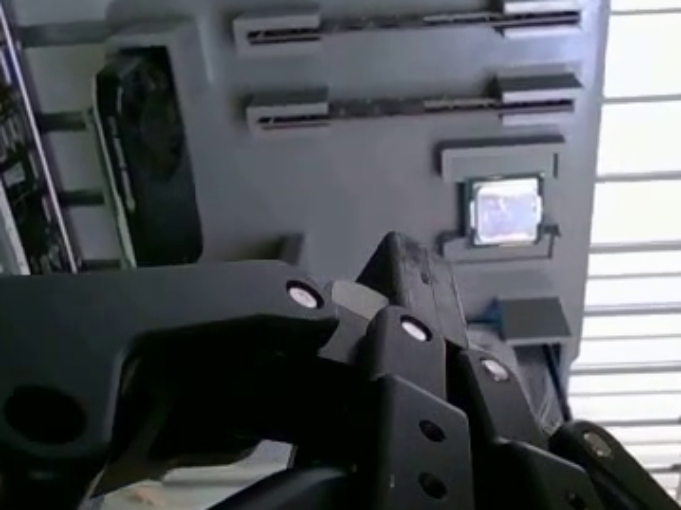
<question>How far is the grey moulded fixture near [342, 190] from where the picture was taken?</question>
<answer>366 millimetres</answer>
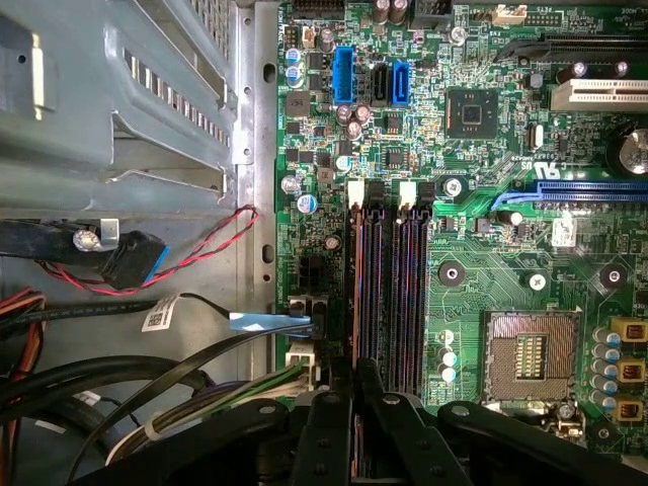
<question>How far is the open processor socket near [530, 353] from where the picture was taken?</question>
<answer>184 millimetres</answer>
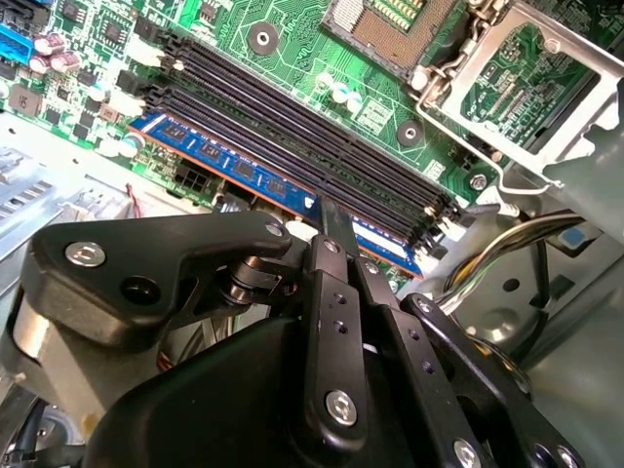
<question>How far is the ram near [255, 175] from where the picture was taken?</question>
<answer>169 millimetres</answer>
